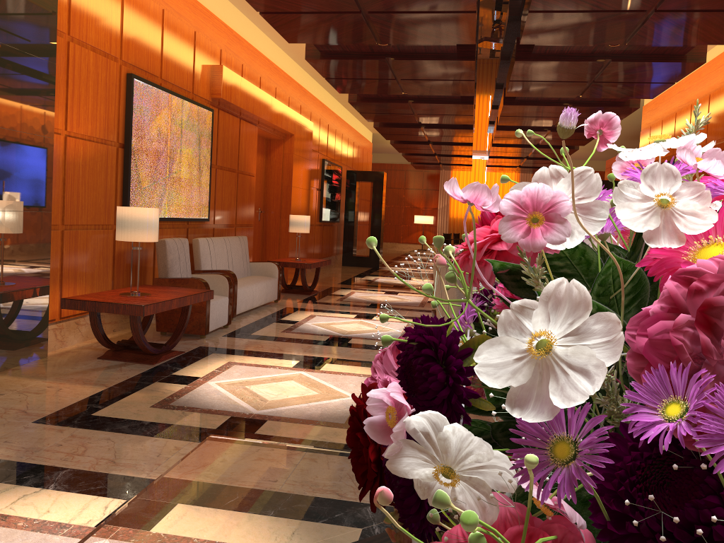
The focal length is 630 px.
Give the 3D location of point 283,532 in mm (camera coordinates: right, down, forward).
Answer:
(-131, 478, 1047)

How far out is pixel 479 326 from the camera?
0.57 meters

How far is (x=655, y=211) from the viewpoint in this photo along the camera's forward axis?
1.39 feet

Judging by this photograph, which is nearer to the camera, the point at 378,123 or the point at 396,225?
the point at 378,123

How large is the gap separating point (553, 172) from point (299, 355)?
209 inches

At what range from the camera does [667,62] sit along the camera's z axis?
735 centimetres

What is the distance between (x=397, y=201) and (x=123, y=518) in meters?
26.8

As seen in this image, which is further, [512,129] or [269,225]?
[512,129]

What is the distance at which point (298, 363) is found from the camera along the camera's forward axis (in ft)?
17.6

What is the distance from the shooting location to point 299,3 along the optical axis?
595 cm

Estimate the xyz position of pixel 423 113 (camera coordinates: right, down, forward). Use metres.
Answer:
(1.14, -2.48, 11.69)

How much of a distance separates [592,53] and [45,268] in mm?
6332

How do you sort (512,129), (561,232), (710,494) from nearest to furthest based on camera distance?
1. (710,494)
2. (561,232)
3. (512,129)

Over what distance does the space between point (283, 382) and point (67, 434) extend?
5.42 feet

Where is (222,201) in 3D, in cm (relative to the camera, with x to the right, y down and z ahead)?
(-194, -62, 873)

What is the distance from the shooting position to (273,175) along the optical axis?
11.6 m

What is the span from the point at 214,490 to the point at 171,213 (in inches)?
248

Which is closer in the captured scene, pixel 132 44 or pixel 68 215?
pixel 68 215

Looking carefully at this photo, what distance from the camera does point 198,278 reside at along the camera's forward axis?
6206mm

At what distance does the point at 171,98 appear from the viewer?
6.99 m

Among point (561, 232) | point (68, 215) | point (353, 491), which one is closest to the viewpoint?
point (561, 232)

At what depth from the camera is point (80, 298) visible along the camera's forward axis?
16.2 ft

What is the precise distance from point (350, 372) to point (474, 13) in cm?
357
